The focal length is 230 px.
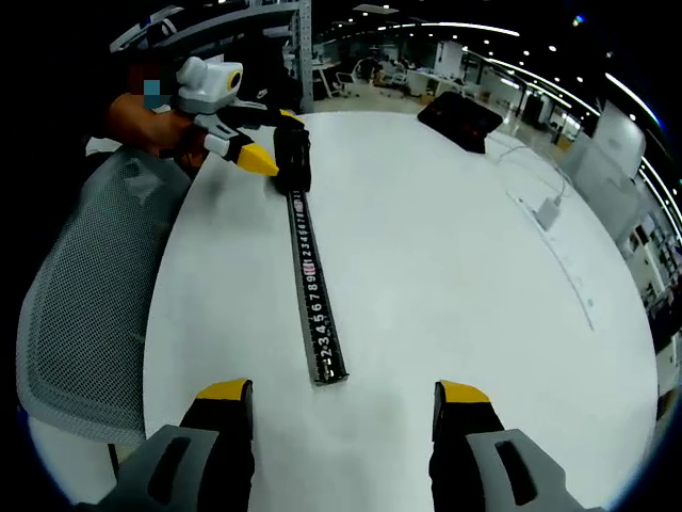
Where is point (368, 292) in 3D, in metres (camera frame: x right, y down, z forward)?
(0.023, 0.019, 0.203)

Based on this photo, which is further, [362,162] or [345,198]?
[362,162]

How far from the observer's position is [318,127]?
1.453ft

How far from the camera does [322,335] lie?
169 mm

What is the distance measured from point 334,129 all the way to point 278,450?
0.54m

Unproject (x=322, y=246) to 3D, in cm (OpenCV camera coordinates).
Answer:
(-2.2, -2.5, 23.3)

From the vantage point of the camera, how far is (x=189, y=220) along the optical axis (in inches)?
10.49

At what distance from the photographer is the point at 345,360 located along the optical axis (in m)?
0.17

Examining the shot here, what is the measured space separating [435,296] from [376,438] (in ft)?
0.45

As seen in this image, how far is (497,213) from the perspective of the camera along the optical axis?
0.886 feet

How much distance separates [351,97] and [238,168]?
3757mm

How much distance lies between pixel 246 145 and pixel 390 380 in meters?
0.26

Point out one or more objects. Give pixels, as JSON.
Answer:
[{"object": "mesh chair", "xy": [85, 321]}]

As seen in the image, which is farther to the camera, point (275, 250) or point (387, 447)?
point (275, 250)

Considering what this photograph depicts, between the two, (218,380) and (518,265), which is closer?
(218,380)

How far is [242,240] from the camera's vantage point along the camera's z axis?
240mm

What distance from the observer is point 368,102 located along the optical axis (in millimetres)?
2743

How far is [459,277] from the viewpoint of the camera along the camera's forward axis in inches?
8.32
